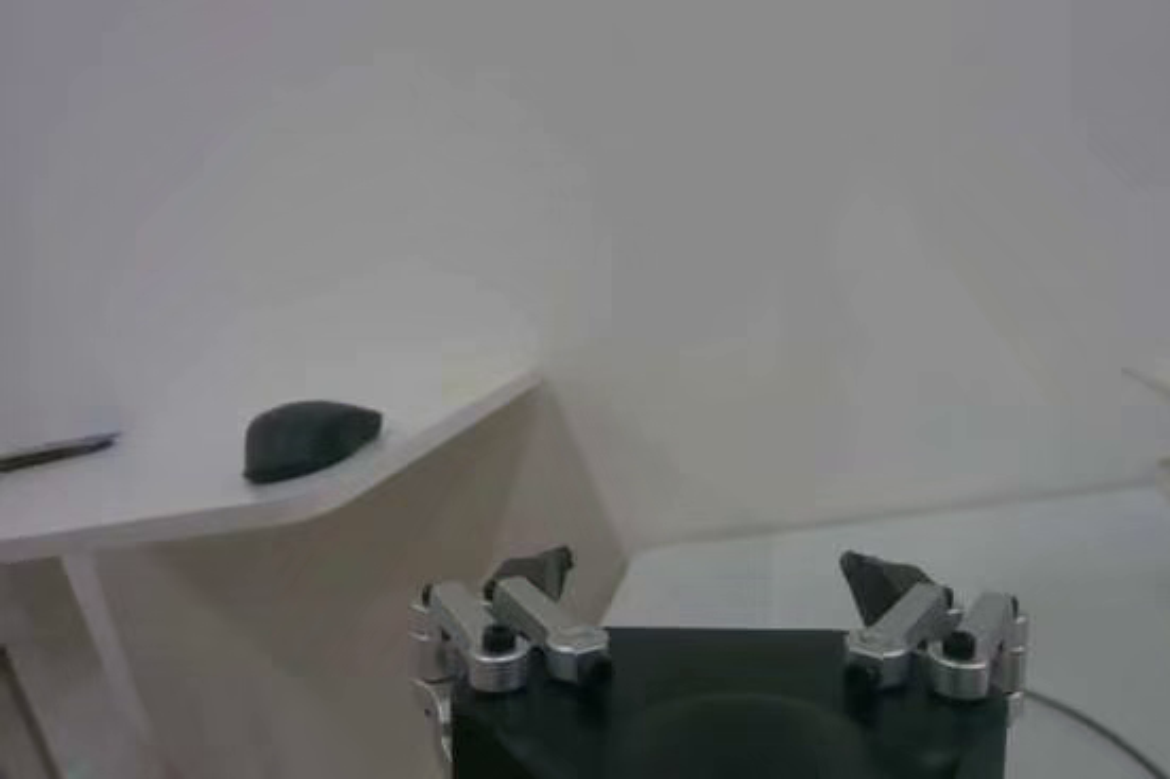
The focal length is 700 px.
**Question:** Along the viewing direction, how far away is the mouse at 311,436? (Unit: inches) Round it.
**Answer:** 17 in

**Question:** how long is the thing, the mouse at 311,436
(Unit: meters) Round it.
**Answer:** 0.09 m

